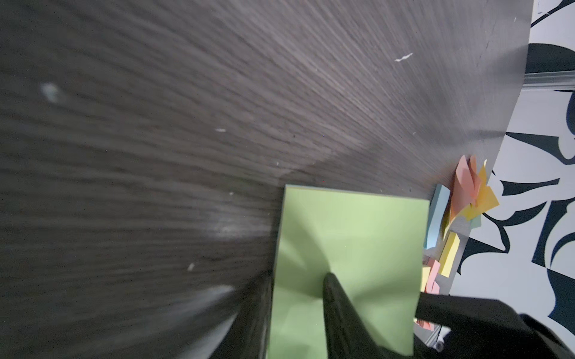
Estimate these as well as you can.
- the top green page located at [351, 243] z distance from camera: 3.7 inches.
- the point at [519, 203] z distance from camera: 22.9 inches.
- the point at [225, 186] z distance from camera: 2.8 inches.
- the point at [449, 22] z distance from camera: 6.2 inches.
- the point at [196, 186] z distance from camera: 2.6 inches.
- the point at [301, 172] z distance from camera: 3.7 inches.
